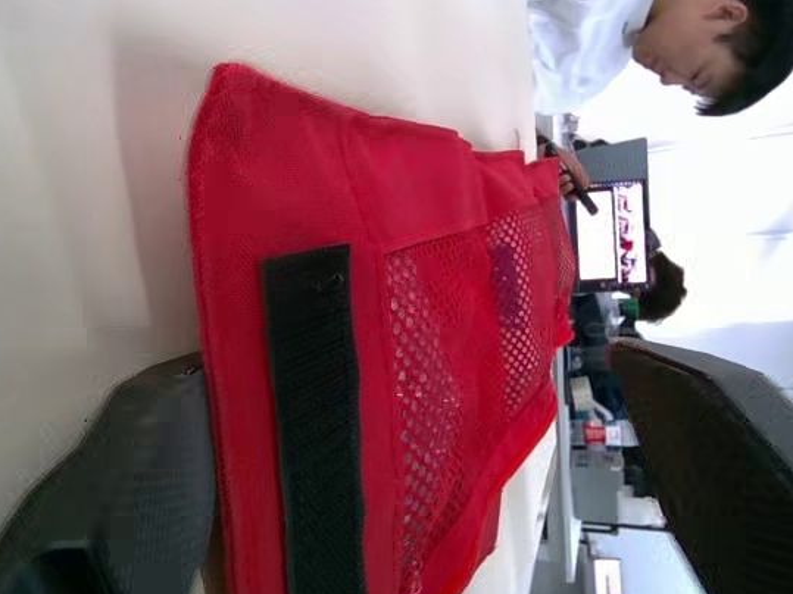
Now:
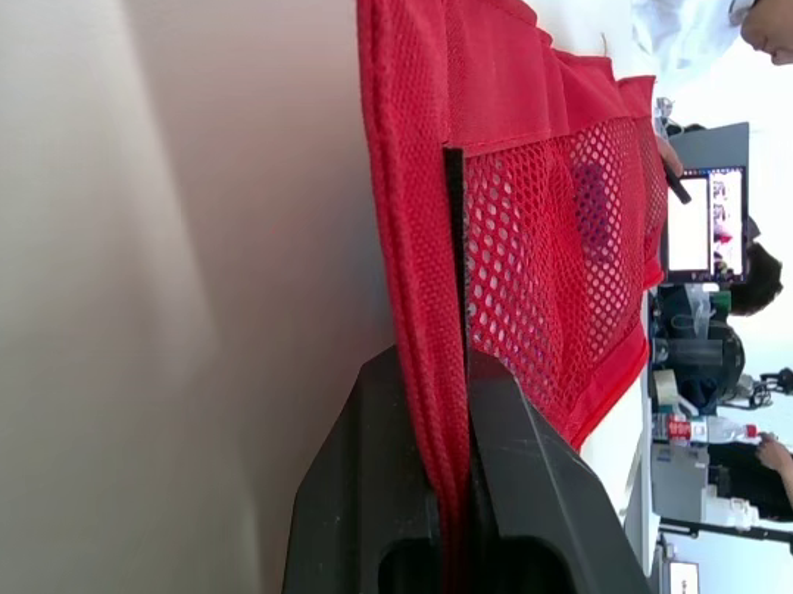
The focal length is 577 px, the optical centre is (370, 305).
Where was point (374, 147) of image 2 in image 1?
moved
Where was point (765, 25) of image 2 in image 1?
[654, 47]
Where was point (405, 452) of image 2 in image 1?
moved
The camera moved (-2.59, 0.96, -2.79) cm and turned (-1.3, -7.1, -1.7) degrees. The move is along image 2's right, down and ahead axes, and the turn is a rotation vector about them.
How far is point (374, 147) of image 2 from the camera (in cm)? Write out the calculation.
Same point in image 1: it moved, so can't triangulate
Estimated depth ≈ 6.0 cm
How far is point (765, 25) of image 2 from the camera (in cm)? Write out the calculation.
Same point in image 1: (654, 47)
Lens distortion: too large to triangulate
Estimated depth ≈ 92.2 cm
